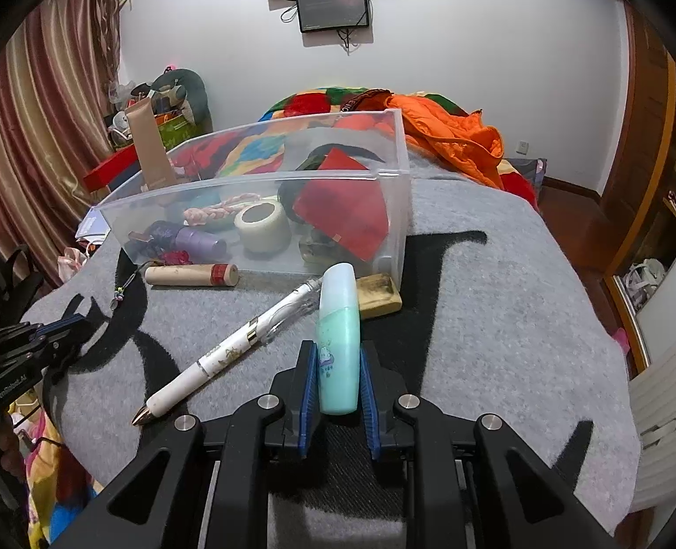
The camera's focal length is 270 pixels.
### Guess how far the surface at x=248, y=76 is from the lens.
About 137.3 centimetres from the camera.

### How much further from the lens than the surface at x=281, y=256 is the surface at x=544, y=190?
Just about 132.6 centimetres.

### At what distance from the camera does the surface at x=470, y=370 appear?
The camera is 12.0 centimetres from the surface at x=470, y=370.

